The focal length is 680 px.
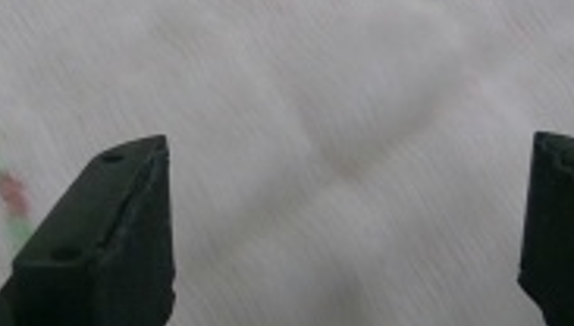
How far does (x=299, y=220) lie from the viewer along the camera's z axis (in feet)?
0.48

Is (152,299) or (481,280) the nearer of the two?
(152,299)

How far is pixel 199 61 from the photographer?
16.1 centimetres

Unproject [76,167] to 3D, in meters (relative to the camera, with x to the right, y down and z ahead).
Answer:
(-0.045, 0.001, 0.146)

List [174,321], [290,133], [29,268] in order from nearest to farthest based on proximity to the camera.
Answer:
1. [29,268]
2. [174,321]
3. [290,133]

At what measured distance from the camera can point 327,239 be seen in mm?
147

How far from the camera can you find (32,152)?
5.77 inches

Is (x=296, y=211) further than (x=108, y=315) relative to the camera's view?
Yes

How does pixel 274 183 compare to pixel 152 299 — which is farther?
pixel 274 183

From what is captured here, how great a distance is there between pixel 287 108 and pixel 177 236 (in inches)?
1.56

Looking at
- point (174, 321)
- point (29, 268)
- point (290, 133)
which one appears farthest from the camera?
point (290, 133)

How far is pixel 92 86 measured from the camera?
15.5 cm

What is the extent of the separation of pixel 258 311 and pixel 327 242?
21 mm

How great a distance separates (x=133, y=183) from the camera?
0.275 feet

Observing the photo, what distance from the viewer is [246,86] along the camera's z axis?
16.0 centimetres

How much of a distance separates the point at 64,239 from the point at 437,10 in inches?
5.15

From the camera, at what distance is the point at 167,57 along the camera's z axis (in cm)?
16.0

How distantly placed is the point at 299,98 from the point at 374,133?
19mm

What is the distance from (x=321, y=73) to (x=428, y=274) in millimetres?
53

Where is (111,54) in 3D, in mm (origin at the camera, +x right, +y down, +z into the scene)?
(-41, -25, 159)

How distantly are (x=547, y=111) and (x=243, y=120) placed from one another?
0.248 feet

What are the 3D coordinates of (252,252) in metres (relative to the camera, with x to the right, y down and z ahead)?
(-0.007, 0.019, 0.143)

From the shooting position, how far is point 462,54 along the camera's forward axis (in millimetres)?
171
